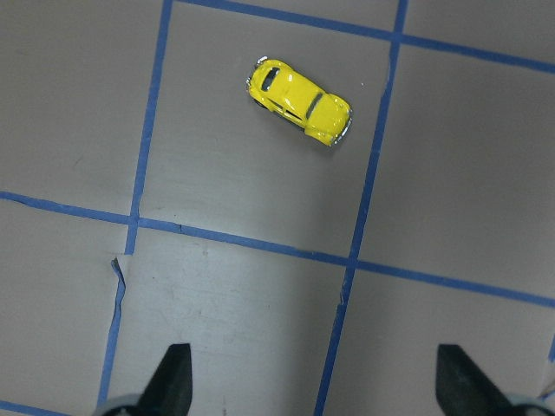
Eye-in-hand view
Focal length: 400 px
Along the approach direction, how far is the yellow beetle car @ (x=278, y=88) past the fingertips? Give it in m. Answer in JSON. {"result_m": 0.254}
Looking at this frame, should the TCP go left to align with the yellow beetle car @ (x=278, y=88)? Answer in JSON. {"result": true}
